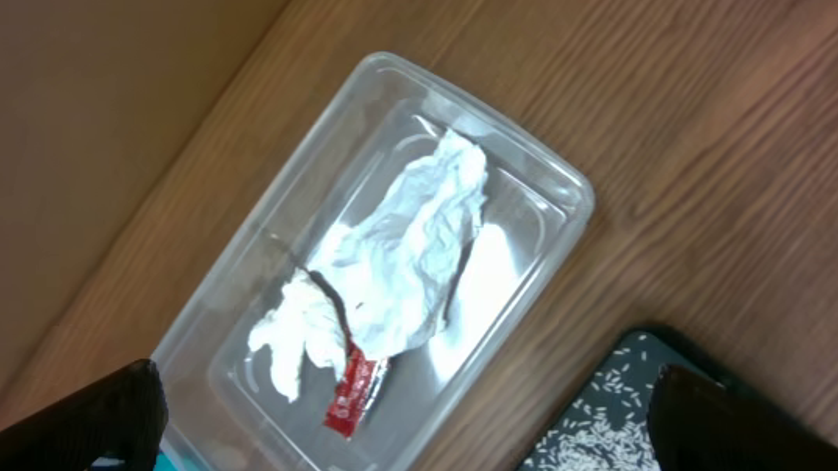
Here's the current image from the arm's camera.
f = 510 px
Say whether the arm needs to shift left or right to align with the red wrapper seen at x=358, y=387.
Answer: left
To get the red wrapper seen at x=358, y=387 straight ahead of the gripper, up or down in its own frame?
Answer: down
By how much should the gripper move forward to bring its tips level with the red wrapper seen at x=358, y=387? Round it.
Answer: approx. 9 inches
